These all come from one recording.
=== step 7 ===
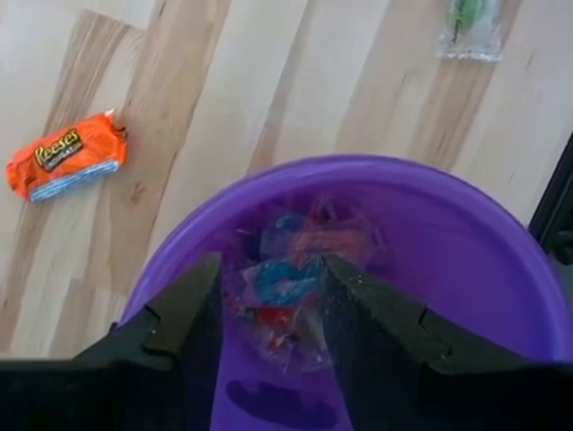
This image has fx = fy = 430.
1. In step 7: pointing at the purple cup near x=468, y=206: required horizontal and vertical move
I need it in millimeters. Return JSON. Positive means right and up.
{"right_mm": 68, "up_mm": 4}
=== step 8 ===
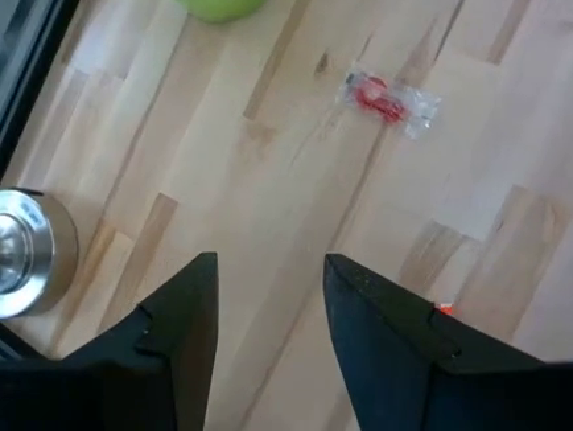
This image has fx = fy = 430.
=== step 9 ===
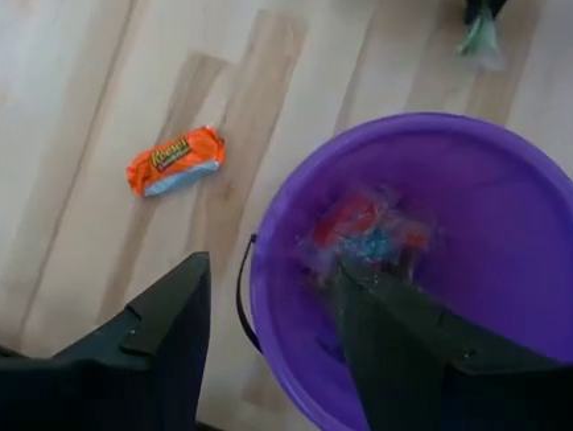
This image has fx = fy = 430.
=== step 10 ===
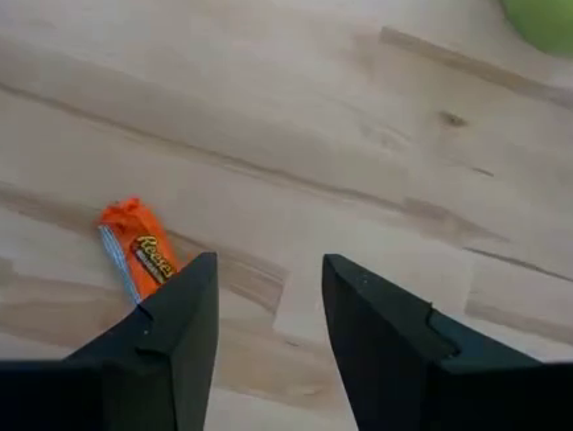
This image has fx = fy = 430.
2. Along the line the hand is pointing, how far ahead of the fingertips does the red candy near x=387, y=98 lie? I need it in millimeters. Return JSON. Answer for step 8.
{"answer_mm": 259}
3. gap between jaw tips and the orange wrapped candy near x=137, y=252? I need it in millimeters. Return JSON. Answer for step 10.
{"answer_mm": 161}
